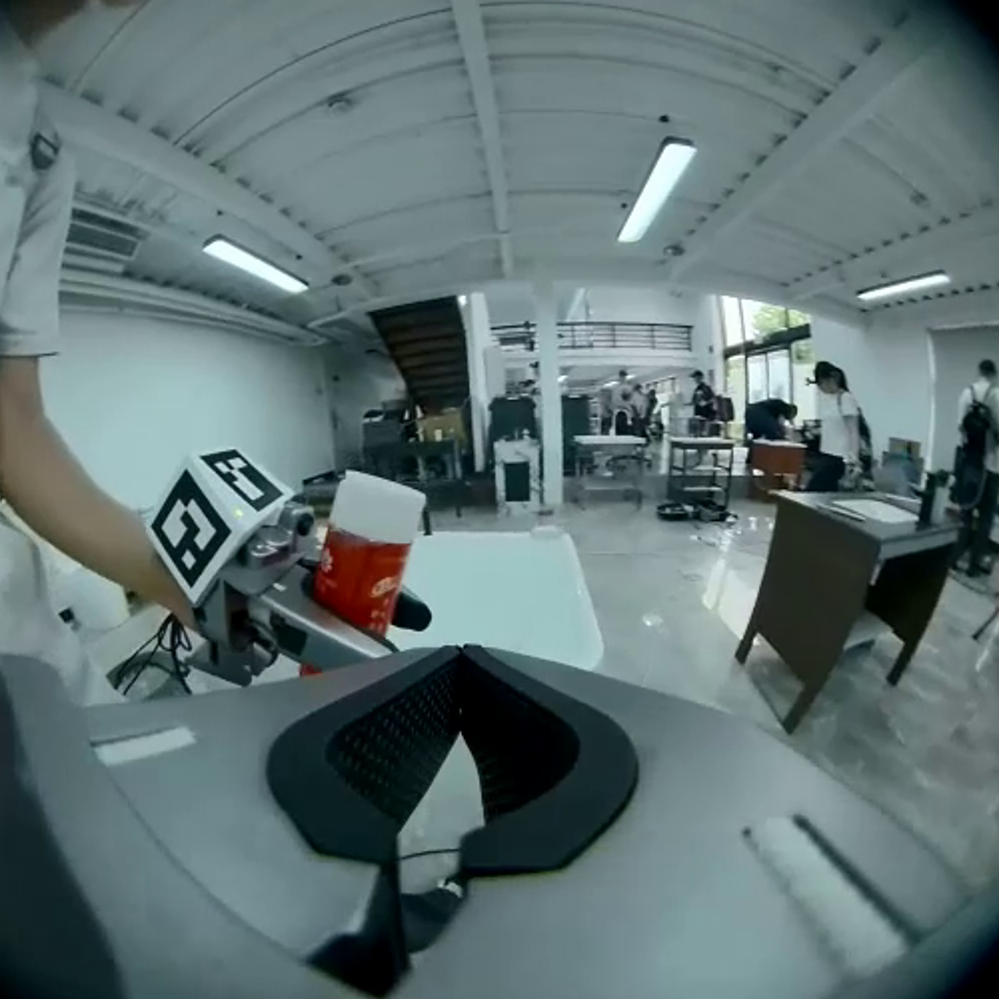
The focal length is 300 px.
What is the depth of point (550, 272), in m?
2.719
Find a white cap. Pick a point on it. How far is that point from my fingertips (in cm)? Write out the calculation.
Where the fingertips would meet: pixel (448, 645), depth ≈ 10.7 cm
White cap: pixel (374, 510), depth ≈ 16.8 cm
Ahead = object depth − fingertip depth = 16.8 − 10.7 = 6.1 cm
Right of the fingertips ≈ -4.6 cm
Down from the fingertips ≈ -4.9 cm
Distance = √(ahead² + right² + down²) = √(6.1² + (-4.6)² + (-4.9)²) = 9.1 cm
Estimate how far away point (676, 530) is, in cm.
237.7
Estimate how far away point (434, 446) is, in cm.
332.2
